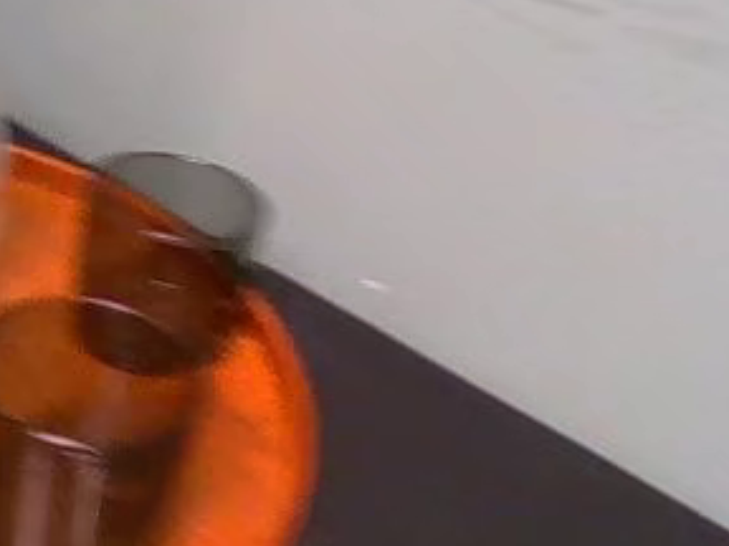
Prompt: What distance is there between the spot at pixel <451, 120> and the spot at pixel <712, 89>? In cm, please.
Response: 10.0

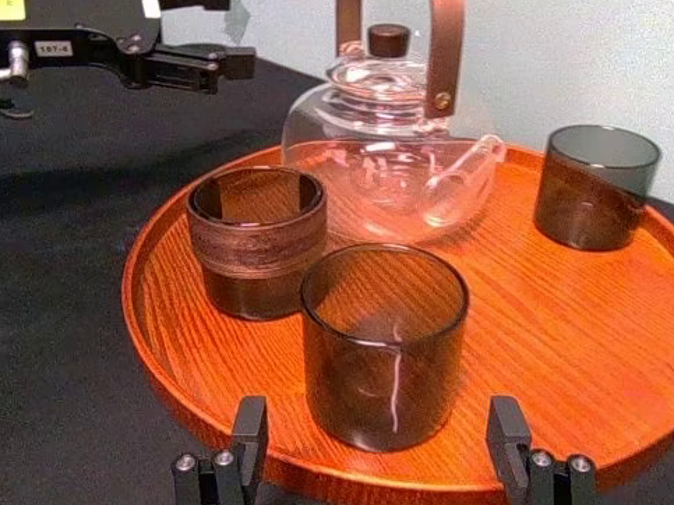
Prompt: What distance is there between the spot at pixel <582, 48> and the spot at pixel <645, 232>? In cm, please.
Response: 16.1

